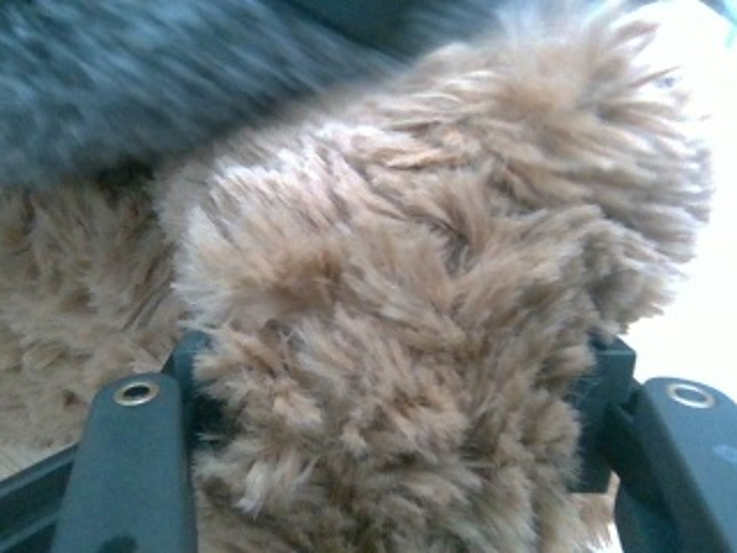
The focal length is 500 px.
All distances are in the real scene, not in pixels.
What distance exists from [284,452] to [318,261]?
31 millimetres

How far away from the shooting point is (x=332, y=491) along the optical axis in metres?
0.080

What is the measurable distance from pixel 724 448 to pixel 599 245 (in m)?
0.031

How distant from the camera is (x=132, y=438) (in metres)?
0.062

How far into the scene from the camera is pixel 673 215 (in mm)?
81

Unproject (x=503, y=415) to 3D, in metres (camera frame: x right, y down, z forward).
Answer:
(0.020, 0.021, 0.078)

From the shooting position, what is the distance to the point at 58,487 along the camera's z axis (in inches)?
2.55

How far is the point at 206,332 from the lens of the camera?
3.27 inches

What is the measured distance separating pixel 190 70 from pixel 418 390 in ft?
0.265

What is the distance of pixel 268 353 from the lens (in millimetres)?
81

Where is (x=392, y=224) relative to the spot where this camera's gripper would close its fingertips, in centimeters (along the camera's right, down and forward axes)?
(0.2, -1.5, -3.1)

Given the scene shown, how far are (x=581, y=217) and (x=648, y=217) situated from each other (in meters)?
0.011

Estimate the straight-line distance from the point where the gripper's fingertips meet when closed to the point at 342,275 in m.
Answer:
0.033

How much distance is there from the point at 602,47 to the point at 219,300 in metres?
0.075

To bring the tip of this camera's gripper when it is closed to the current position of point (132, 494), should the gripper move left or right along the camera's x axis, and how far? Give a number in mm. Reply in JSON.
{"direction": "left", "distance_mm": 28}

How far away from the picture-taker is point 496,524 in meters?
0.078

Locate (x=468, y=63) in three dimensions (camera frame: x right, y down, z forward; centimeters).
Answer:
(1.7, -3.6, 8.5)

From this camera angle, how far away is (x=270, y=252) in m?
0.083

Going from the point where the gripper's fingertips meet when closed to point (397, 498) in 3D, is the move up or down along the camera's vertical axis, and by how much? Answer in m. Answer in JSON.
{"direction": "down", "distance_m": 0.028}

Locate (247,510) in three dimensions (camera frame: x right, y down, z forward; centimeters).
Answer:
(-1.9, 3.7, 7.8)

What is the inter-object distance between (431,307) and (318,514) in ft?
0.124

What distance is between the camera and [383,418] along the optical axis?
0.258 feet
